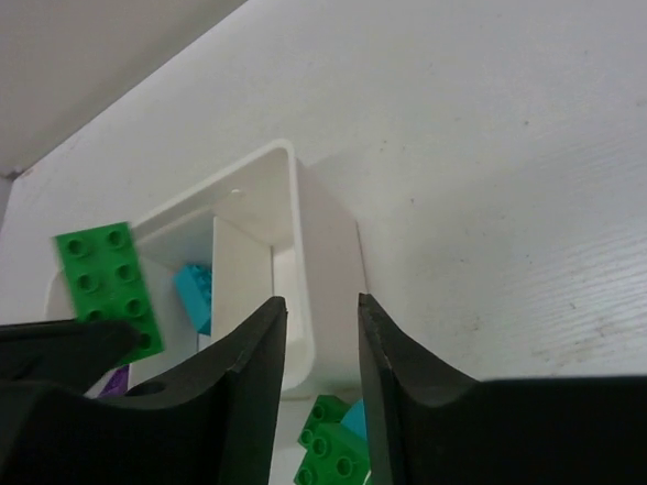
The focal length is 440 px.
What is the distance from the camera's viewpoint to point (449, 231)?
0.276 m

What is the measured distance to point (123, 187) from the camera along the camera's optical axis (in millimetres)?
548

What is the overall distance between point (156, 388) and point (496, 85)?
0.959ft

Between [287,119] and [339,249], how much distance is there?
0.615ft

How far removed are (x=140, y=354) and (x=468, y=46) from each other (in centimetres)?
29.5

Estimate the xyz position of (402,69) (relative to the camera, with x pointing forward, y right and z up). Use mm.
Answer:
(345, 63, 137)

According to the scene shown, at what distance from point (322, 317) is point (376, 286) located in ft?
0.281

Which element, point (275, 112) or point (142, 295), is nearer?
point (142, 295)

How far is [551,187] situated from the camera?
0.248 meters

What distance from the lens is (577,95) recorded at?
257 mm

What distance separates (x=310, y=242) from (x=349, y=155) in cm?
13.9

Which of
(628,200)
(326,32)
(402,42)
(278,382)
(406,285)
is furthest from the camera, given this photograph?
(326,32)

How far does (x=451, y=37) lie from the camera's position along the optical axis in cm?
32.6

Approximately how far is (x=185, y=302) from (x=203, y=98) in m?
0.271

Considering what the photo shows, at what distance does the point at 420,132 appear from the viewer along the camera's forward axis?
31.4 centimetres

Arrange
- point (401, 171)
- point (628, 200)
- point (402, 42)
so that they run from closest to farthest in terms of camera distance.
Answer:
point (628, 200), point (401, 171), point (402, 42)

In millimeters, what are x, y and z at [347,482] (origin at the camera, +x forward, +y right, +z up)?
(192, 11, -107)

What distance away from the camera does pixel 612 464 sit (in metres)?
0.029

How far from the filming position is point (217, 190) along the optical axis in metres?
0.288

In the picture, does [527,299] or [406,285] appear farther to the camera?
[406,285]

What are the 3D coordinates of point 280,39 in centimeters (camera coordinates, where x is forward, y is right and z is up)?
(45.7, -4.5, 21.3)

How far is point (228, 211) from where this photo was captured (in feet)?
1.009

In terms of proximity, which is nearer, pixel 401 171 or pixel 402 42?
pixel 401 171
